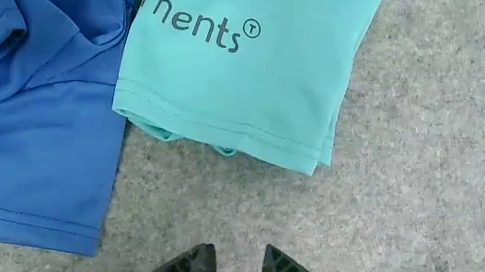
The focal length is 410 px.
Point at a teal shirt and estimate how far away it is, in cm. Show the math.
Position in the image: (246, 72)
Edge pixels: (134, 22), (350, 72)
Span in pixels = √((350 - 134)² + (72 - 22)²) = 222 px
Actual span ≈ 13.5 cm
Distance = focal length × actual span / span in pixels = 410 × 13.5 / 222 = 24.9 cm
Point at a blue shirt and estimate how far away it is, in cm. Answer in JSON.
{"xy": [24, 153], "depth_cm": 23.8}
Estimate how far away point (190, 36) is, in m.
0.243
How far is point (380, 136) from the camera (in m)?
0.305
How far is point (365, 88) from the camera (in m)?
0.300
